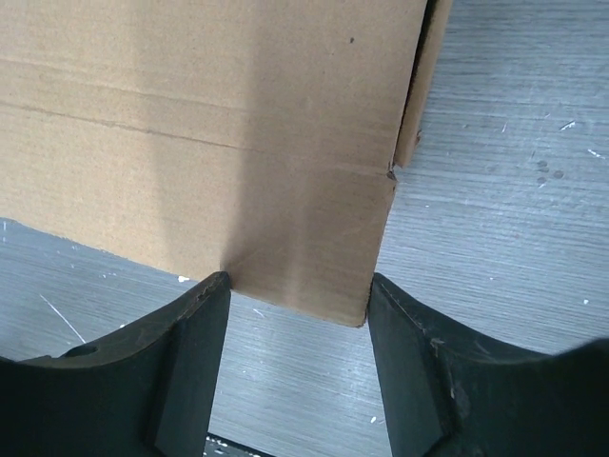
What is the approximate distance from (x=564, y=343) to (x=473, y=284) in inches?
2.44

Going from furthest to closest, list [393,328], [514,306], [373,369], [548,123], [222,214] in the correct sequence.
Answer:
[373,369]
[514,306]
[548,123]
[222,214]
[393,328]

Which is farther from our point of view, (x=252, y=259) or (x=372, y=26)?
(x=252, y=259)

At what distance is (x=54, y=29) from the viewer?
140mm

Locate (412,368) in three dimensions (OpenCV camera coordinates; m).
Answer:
(0.026, 0.032, 0.087)

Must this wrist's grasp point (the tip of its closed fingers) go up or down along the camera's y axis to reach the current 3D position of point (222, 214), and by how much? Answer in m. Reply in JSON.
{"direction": "up", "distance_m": 0.025}

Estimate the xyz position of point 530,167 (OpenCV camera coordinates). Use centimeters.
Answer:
(11.1, -3.2, 17.8)

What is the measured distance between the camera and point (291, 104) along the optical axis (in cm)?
12.1

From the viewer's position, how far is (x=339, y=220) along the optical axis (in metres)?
0.13

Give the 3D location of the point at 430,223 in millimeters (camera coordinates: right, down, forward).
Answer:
(72, -5, 206)

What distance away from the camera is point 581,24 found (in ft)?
0.49

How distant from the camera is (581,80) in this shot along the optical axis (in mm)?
157

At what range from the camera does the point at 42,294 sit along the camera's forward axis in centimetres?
36.1

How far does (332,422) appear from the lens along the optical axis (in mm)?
308

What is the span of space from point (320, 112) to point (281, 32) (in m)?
0.03

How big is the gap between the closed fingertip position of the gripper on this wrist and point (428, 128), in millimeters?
102

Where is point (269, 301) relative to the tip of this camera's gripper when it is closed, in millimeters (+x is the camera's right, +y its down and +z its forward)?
(-9, 9, -4)

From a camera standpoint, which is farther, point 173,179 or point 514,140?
point 514,140

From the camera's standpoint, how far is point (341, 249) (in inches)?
5.14

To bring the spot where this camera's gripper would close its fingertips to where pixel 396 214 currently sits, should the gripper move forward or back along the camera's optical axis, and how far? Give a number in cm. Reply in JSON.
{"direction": "forward", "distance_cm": 6.1}

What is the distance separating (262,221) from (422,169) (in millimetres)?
101

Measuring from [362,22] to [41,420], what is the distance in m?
0.12

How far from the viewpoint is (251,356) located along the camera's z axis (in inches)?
11.90

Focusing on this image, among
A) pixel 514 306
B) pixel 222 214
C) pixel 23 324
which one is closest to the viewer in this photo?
pixel 222 214

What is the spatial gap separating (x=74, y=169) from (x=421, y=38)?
5.59 inches

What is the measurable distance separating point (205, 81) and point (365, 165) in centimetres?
6.2
